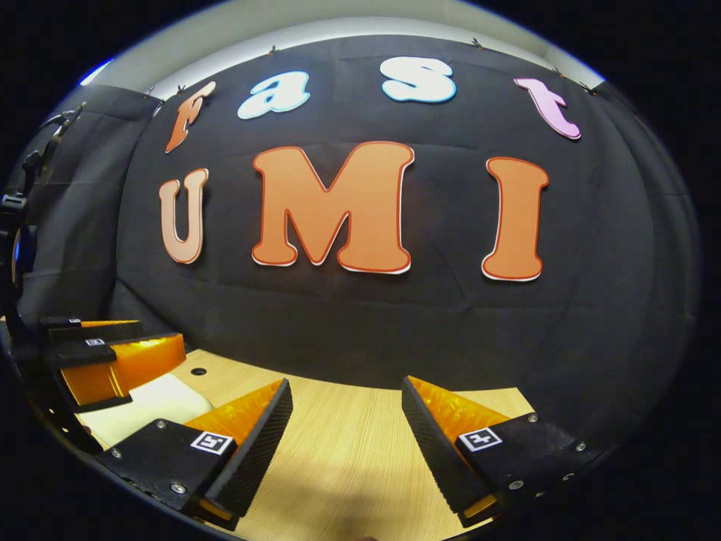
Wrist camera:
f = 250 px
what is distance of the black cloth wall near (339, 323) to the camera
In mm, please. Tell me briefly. Roughly 534 mm.
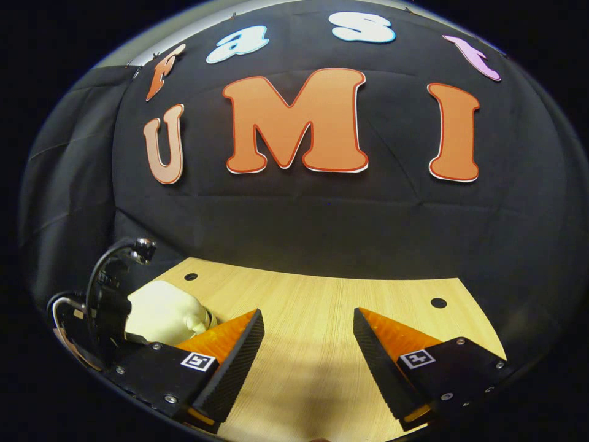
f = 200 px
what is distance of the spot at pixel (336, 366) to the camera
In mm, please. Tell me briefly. Roughly 282 mm.
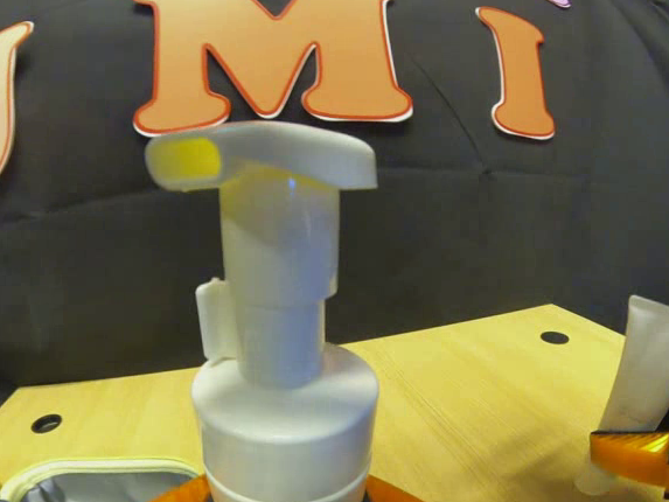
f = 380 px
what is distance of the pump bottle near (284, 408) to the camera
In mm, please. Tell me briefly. Roughly 76 mm.
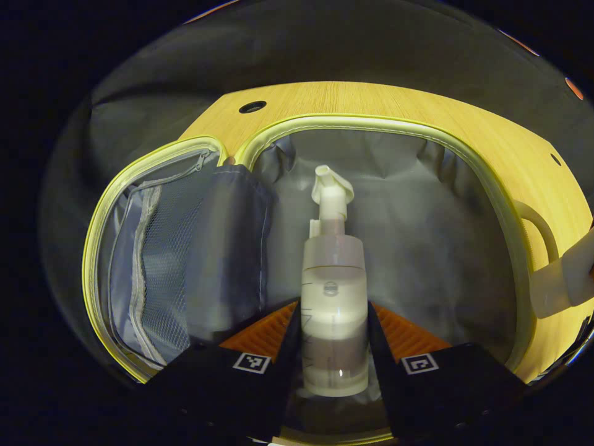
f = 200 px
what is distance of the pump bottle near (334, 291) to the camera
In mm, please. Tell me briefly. Roughly 112 mm.
